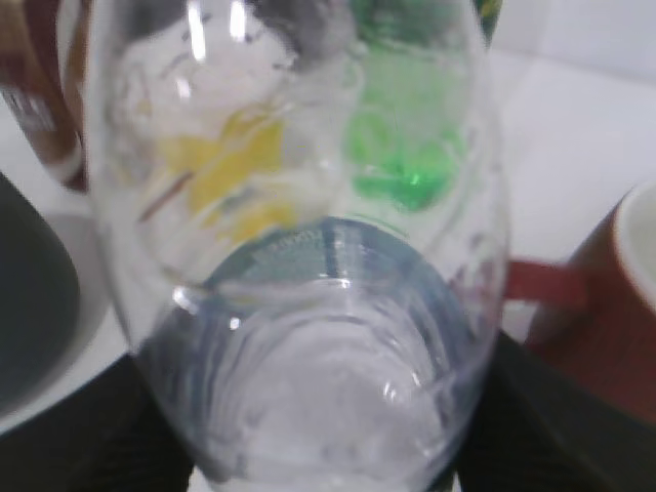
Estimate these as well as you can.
What's the z-distance of the red mug at <615, 309> from the camera in millimetres?
Answer: 134 mm
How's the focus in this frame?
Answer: It's soft and blurry throughout, with no crisp edges.
The spot at <563, 234> is how far from the camera in millimetres?
Answer: 274 mm
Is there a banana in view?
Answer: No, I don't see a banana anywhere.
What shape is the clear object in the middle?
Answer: It's rounded like a tumbler, with curved sides that narrow toward the bottom of the frame.
The spot at <590, 43> vs the spot at <618, 245>, which is nearer the lens?
Answer: the spot at <618, 245>
